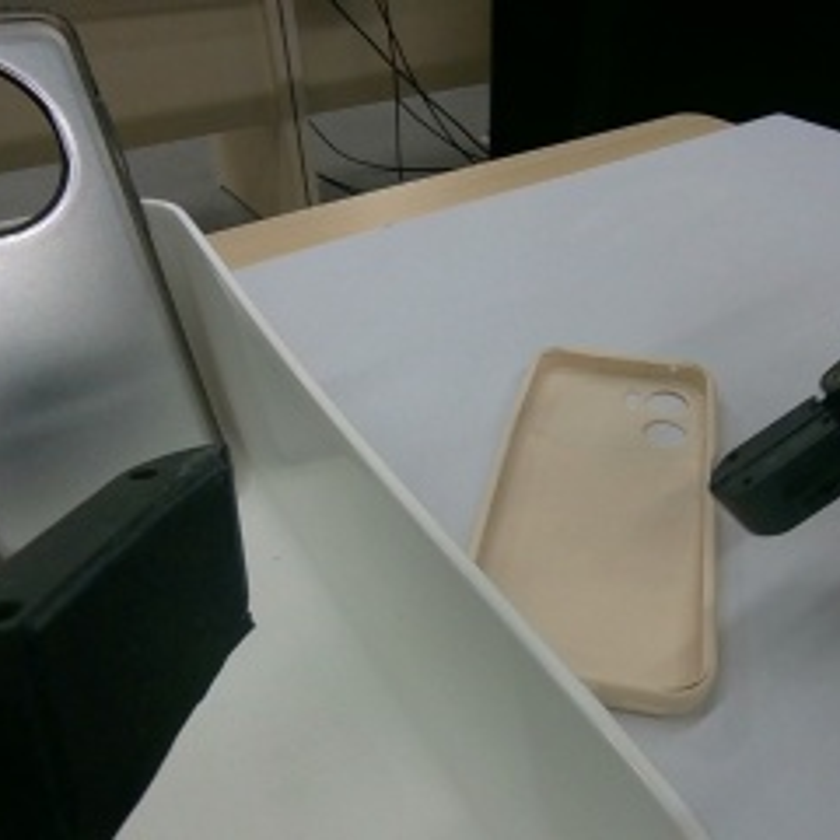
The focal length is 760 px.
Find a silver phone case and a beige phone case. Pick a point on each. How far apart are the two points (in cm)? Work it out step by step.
Silver phone case: pixel (15, 351), depth ≈ 23.8 cm
Beige phone case: pixel (610, 509), depth ≈ 29.0 cm
Offset in the image plane ≈ 20.1 cm
Depth offset = 29.0 − 23.8 = 5.2 cm
Distance = √(offset in the image plane² + depth offset²) = √(20.1² + 5.2²) = 20.8 cm
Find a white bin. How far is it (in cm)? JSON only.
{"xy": [365, 579], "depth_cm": 20.2}
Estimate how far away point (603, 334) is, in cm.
38.6
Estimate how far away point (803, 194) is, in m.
0.528
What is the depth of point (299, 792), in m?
0.200
